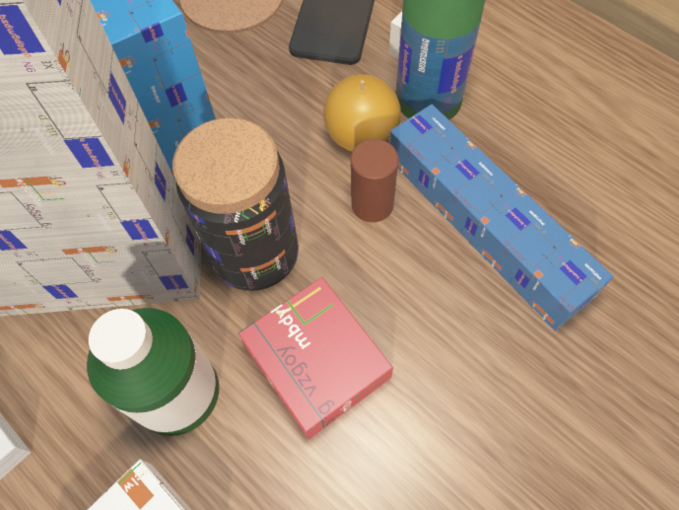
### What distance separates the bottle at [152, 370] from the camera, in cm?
35.7 cm

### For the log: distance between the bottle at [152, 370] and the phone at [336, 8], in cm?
40.6 cm

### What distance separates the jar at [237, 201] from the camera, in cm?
37.1 cm

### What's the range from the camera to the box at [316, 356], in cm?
43.5 cm

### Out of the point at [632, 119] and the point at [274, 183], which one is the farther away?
The point at [632, 119]

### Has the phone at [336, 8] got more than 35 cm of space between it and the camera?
Yes

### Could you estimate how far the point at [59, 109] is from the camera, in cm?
28.0 cm

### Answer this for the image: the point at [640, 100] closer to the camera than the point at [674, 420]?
No

